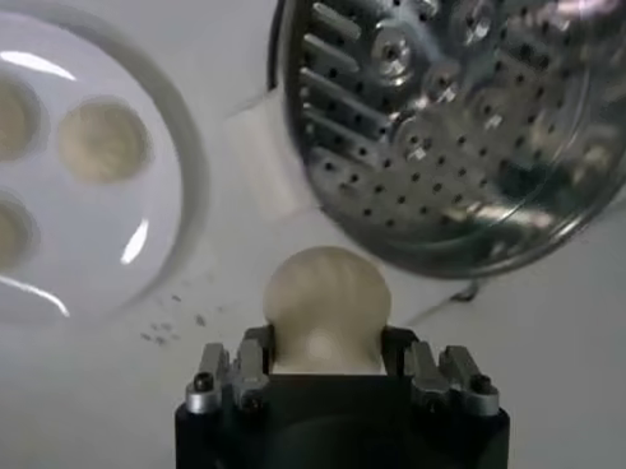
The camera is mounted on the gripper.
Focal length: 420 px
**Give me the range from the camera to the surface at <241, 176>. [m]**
0.498

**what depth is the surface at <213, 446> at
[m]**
0.128

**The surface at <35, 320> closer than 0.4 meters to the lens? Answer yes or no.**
No.

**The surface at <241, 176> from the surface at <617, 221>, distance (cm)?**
55.8

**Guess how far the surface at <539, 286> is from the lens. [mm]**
590

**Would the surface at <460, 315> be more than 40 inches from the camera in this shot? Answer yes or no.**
No.

